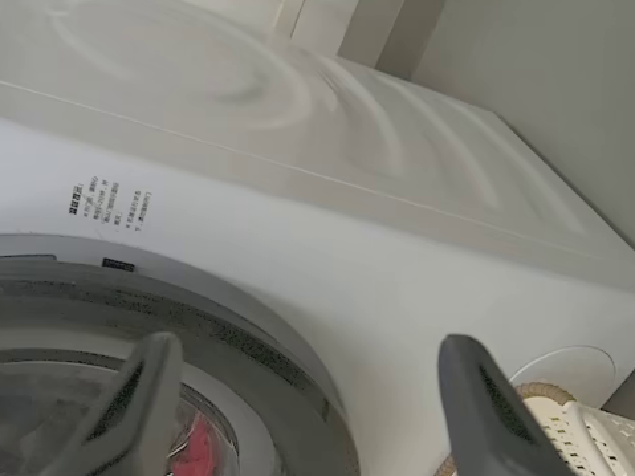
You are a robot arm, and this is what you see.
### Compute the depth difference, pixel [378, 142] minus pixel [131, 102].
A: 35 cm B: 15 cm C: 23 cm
B: 15 cm

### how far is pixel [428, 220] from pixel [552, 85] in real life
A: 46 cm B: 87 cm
A: 46 cm

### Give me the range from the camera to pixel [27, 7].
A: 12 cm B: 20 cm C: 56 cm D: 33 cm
C: 56 cm

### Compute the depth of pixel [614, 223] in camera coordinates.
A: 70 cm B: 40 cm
A: 70 cm

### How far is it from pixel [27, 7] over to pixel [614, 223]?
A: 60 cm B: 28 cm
A: 60 cm

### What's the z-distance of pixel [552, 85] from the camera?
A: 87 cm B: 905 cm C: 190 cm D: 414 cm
A: 87 cm

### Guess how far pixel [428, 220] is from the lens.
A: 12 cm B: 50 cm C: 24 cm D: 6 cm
B: 50 cm

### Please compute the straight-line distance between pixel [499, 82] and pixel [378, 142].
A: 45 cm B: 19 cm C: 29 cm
A: 45 cm

